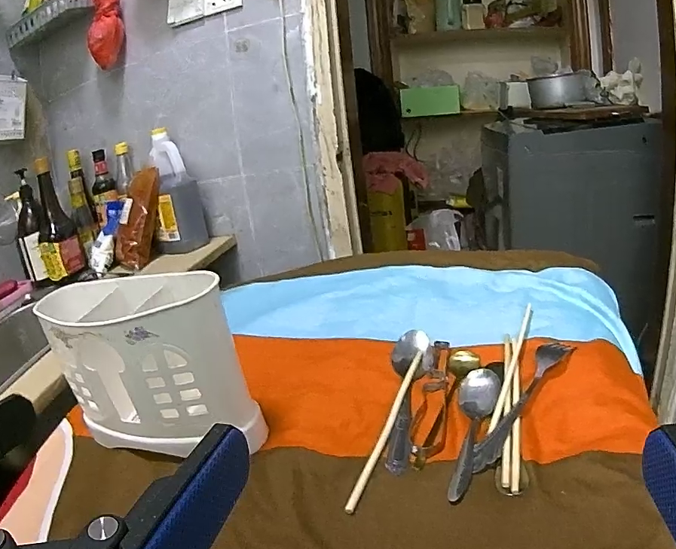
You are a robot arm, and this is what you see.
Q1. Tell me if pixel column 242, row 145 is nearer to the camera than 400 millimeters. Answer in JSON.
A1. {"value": false}

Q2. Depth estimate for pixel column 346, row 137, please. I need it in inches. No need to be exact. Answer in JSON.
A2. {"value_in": 36}

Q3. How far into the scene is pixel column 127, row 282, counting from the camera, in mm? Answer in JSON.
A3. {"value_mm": 371}

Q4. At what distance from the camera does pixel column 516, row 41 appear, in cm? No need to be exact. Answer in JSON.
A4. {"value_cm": 183}

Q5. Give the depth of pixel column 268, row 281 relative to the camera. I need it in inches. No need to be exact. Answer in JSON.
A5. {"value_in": 25}

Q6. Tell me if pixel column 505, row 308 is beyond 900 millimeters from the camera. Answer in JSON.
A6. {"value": false}

